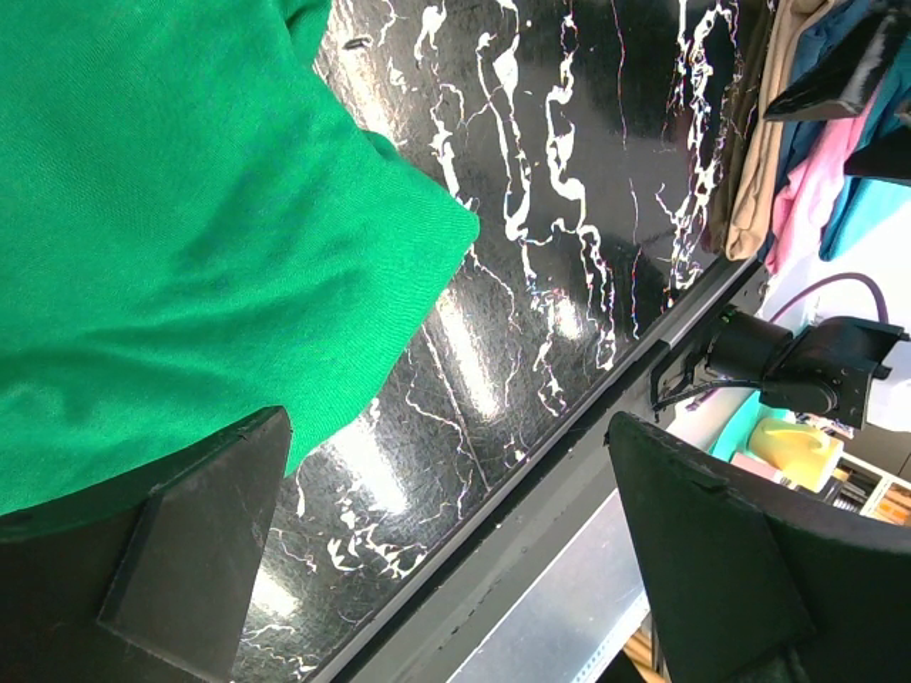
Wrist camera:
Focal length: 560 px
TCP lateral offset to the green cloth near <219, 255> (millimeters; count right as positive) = -68
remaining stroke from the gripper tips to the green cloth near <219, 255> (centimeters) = 4.3
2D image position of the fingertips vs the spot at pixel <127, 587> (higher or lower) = higher
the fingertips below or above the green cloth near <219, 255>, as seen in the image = below
